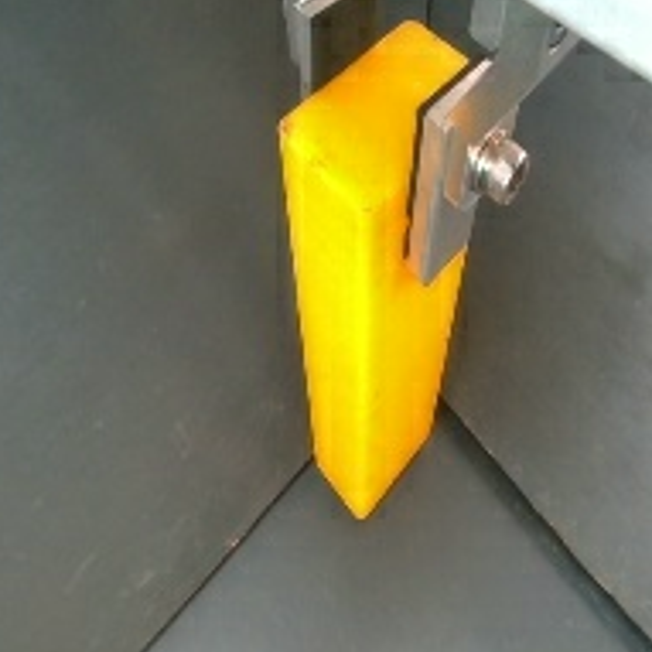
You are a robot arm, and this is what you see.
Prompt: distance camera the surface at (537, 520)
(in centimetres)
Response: 25.0 centimetres

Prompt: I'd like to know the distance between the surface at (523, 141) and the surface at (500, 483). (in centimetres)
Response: 12.2 centimetres

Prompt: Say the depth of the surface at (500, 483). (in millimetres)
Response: 257 millimetres

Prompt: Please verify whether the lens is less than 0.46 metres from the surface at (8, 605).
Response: yes

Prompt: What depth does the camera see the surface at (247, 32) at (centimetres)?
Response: 21.8 centimetres

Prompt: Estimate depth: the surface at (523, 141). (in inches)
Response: 9.5 inches

